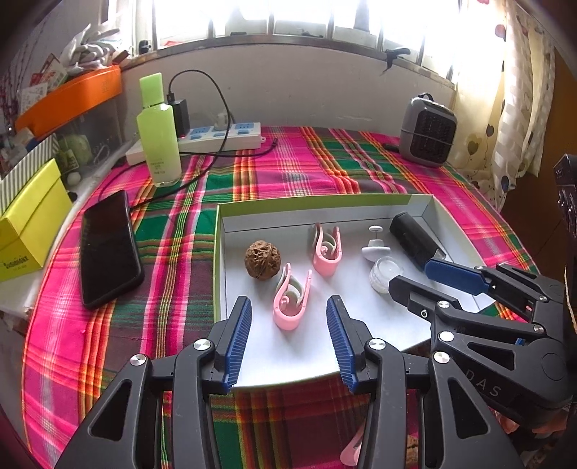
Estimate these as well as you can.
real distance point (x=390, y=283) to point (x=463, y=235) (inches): 5.0
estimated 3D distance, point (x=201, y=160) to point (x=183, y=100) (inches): 5.0
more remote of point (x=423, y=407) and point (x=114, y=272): point (x=114, y=272)
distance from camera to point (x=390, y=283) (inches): 5.5
